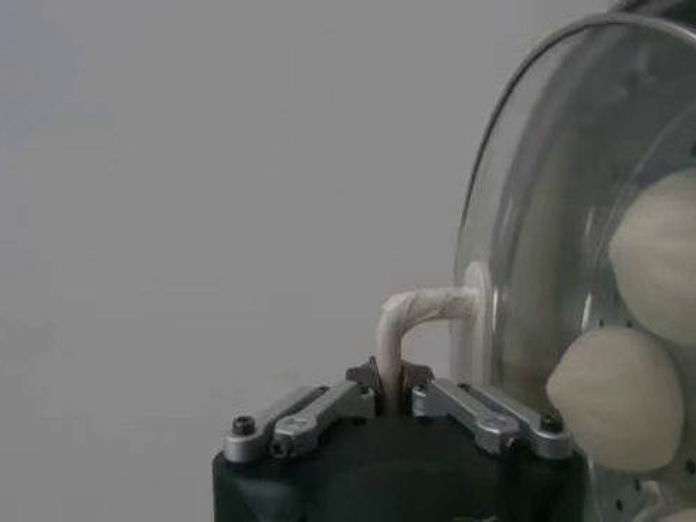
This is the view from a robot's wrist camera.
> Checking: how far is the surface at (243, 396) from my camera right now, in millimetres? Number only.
533
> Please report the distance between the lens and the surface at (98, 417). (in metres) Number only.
0.524
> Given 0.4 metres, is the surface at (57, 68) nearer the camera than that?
No
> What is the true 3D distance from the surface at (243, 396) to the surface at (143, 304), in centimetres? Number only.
15.3
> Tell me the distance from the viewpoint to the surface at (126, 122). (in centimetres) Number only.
53.6
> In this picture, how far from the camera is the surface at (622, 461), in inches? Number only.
8.7
